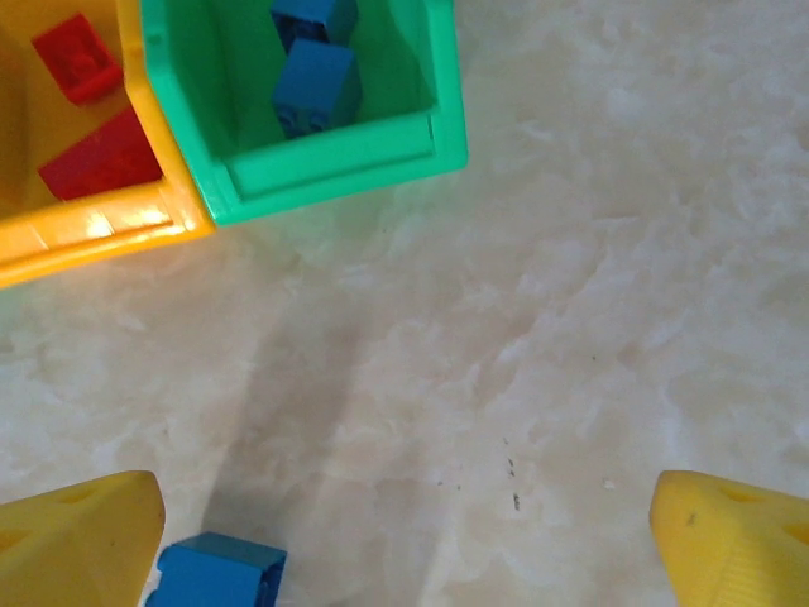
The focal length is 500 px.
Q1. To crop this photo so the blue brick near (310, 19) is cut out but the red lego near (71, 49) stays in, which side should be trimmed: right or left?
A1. right

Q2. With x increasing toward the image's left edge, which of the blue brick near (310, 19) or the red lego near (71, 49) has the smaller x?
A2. the blue brick

